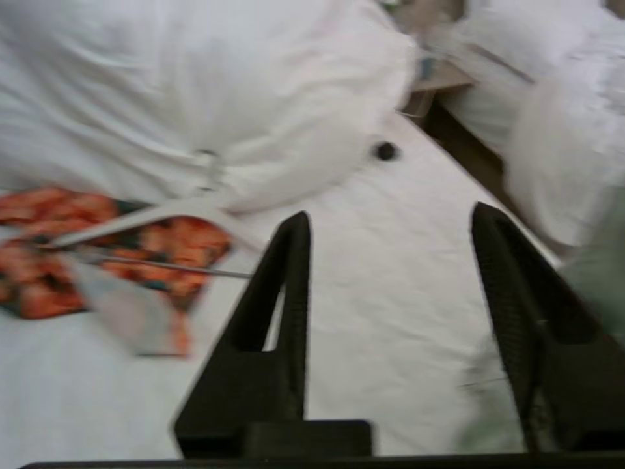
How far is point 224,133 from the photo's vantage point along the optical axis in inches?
32.07

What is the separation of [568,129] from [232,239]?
100.9cm

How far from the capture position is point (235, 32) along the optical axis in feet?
2.592

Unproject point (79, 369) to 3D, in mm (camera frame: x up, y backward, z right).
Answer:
(-198, -647, -340)

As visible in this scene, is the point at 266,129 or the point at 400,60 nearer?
the point at 266,129

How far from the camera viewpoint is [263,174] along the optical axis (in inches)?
32.76

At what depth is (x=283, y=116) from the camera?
2.687 ft

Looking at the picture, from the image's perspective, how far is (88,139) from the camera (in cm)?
81.1

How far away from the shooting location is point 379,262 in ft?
2.621

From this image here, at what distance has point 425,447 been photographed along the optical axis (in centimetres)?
57.1

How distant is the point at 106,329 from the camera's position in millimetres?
695

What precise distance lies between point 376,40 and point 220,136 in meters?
0.471

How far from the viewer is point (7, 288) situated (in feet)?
2.293

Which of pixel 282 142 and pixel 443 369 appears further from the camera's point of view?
pixel 282 142

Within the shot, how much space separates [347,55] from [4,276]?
75.1 centimetres

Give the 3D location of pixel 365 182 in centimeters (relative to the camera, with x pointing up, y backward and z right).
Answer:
(12.0, -97.2, 12.3)

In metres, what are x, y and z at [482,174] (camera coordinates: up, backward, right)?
(0.248, -1.678, 0.697)

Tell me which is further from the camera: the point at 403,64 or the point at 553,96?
the point at 553,96

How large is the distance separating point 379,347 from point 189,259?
0.373 m

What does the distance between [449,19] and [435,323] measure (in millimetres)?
1447

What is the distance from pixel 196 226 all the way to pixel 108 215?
6.30 inches

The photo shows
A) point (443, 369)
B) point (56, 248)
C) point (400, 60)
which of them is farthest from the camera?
point (400, 60)

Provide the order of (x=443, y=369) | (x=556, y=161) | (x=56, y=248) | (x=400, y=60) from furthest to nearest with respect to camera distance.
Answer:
(x=556, y=161)
(x=400, y=60)
(x=56, y=248)
(x=443, y=369)
